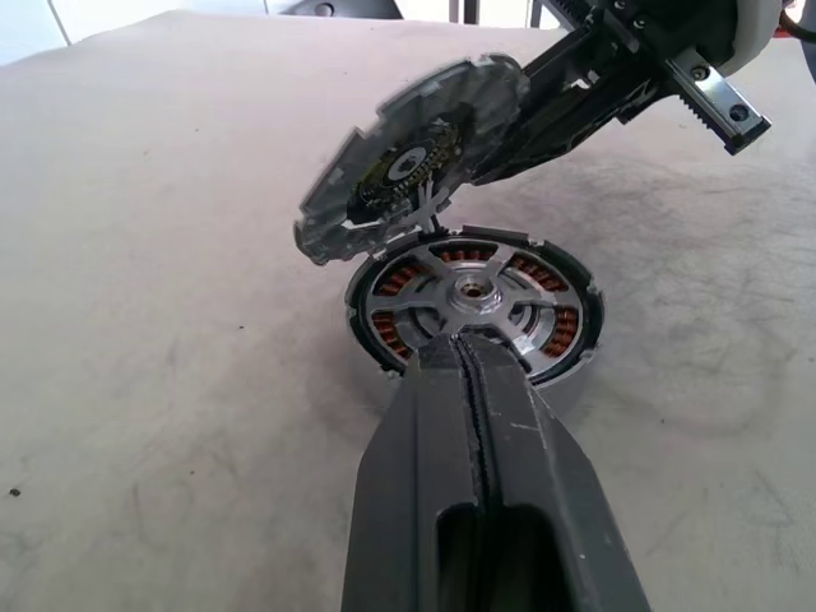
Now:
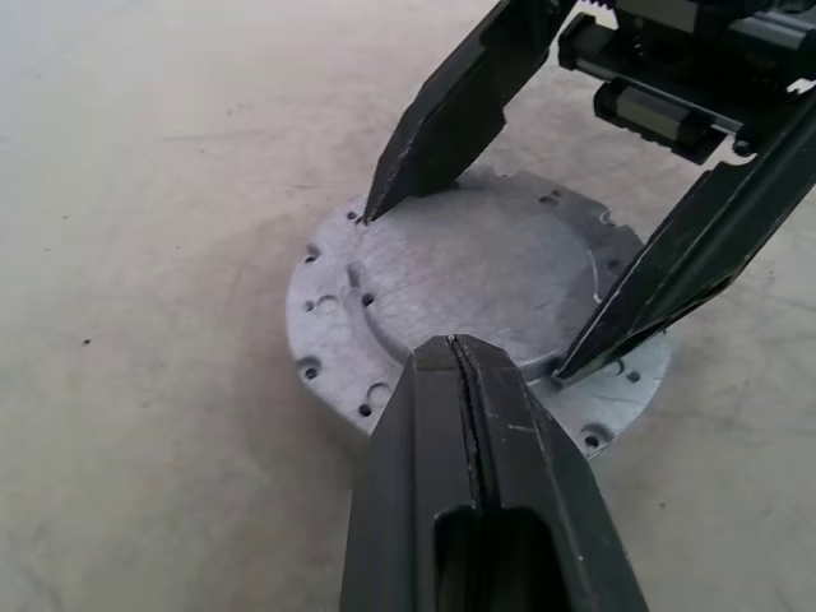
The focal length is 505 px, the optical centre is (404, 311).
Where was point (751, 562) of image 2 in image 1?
[745, 451]
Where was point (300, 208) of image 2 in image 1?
hidden
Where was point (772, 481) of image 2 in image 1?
[758, 401]
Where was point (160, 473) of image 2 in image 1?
[293, 405]
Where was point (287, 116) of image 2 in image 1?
hidden
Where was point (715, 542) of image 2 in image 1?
[715, 439]
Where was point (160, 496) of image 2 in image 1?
[294, 418]
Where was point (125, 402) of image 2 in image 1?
[264, 364]
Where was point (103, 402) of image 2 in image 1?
[249, 364]
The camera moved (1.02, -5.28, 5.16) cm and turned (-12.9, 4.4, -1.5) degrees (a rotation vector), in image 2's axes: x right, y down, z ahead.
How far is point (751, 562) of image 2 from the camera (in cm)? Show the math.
Match in image 1: (745, 451)
Lens distortion: too large to triangulate
Depth ≈ 12.4 cm
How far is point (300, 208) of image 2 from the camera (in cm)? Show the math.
Match in image 1: hidden, so can't triangulate
Depth ≈ 19.8 cm
